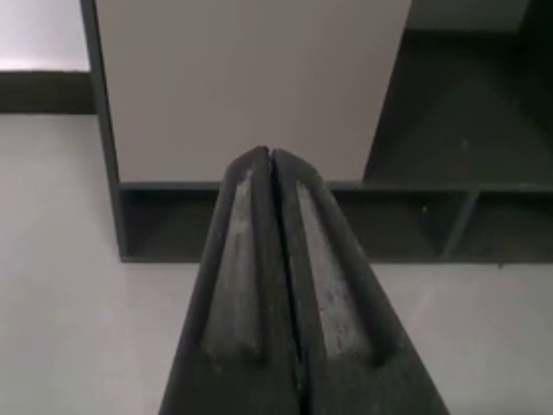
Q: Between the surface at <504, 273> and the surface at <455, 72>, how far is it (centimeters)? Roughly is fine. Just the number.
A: 18
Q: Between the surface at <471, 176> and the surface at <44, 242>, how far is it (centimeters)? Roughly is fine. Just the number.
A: 36
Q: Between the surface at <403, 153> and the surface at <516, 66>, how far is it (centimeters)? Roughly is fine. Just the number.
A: 17
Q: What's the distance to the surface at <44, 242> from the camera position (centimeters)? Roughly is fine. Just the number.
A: 55
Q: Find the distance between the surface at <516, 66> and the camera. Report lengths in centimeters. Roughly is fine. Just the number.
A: 60
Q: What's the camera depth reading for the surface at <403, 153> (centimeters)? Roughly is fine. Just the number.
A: 51
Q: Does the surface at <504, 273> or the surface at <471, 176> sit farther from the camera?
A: surface at <504, 273>
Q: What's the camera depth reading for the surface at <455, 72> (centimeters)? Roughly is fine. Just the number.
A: 58
